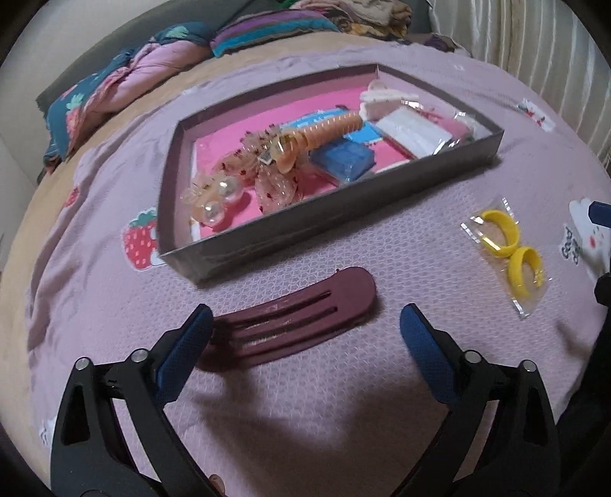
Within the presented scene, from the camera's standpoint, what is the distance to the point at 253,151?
175 millimetres

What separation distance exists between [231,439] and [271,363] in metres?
0.054

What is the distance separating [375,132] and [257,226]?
0.163 metres

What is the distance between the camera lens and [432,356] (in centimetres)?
7.4

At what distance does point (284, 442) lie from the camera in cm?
8.9

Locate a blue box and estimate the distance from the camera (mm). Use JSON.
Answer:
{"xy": [343, 160], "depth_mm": 155}

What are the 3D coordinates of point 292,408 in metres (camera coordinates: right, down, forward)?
(-0.007, 0.085, 0.100)

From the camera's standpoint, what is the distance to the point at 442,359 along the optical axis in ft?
0.218

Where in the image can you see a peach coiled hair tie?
(325, 132)

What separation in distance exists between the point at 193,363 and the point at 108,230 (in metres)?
0.212

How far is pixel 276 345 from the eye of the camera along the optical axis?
11.3 centimetres

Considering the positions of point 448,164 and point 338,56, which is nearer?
point 448,164

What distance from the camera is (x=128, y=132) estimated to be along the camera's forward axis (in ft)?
1.149

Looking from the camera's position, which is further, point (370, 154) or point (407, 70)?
point (407, 70)

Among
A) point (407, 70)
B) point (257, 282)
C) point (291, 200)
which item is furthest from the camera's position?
point (407, 70)

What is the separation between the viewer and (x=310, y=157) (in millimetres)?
167

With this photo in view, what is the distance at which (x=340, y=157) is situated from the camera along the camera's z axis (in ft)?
0.511

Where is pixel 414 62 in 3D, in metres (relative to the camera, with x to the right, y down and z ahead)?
(0.234, -0.388, 0.349)
